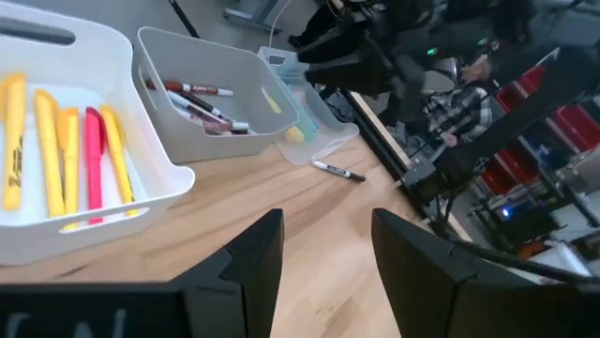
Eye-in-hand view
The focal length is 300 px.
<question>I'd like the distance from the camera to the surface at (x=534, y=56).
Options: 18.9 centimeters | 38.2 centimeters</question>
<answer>38.2 centimeters</answer>
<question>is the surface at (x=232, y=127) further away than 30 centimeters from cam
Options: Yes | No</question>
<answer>Yes</answer>
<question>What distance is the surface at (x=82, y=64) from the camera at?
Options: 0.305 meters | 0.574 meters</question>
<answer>0.305 meters</answer>
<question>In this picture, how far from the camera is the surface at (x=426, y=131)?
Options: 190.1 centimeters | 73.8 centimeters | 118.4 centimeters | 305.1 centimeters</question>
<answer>305.1 centimeters</answer>
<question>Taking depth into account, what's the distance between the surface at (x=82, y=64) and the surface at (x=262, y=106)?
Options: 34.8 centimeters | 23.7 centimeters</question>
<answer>23.7 centimeters</answer>
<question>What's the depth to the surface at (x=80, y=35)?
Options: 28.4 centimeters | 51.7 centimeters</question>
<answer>28.4 centimeters</answer>
